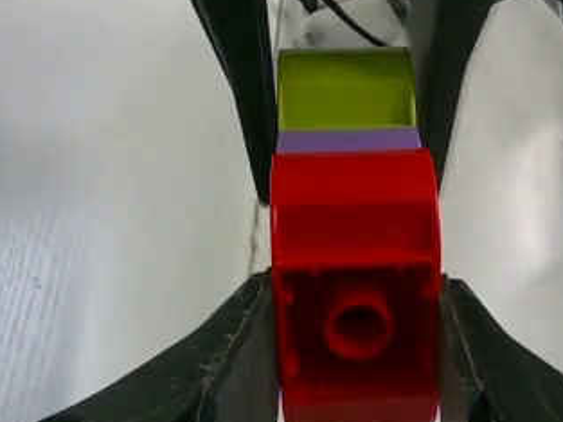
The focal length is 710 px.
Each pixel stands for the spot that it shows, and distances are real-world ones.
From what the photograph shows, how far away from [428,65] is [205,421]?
0.10m

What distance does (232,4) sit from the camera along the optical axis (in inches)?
5.75

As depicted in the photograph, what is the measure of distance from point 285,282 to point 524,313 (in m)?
0.58

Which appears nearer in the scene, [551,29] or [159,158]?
[159,158]

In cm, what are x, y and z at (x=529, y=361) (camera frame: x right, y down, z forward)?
(3.4, 2.1, 9.2)

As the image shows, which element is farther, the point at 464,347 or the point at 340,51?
the point at 340,51

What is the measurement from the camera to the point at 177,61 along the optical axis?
43.9 cm

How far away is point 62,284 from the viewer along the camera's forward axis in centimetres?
35.5

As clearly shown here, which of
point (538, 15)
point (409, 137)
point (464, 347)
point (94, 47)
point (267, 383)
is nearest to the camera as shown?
point (464, 347)

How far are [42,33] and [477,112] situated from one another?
44.5cm

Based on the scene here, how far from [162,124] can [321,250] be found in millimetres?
302

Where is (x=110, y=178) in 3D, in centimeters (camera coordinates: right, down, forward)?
(-8.7, -1.7, 38.7)

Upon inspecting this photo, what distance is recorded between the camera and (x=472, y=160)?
66.0cm

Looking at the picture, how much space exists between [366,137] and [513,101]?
0.67 m

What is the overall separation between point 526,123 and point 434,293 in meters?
0.70

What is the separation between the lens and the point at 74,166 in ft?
1.23

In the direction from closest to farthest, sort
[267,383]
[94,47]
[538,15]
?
[267,383] → [94,47] → [538,15]

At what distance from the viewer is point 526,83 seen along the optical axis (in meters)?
0.80

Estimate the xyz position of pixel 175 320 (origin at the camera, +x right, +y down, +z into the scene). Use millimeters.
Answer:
(-55, 59, 392)

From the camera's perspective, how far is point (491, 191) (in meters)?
0.67

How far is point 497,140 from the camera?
0.71 metres

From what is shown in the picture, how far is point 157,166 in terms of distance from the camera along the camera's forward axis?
41.0cm
